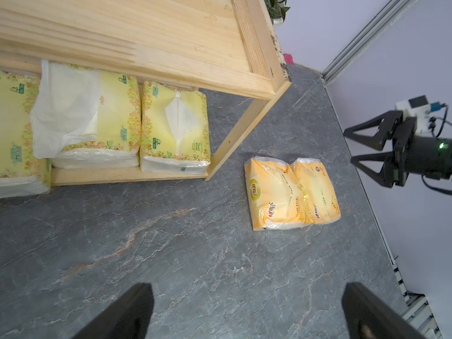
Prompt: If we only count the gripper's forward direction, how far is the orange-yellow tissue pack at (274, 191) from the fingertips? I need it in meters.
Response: 0.264 meters

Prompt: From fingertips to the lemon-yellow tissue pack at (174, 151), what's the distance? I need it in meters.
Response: 0.229 meters

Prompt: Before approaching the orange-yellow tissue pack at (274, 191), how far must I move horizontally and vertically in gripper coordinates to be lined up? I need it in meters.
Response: right 0.058 meters, down 0.103 meters

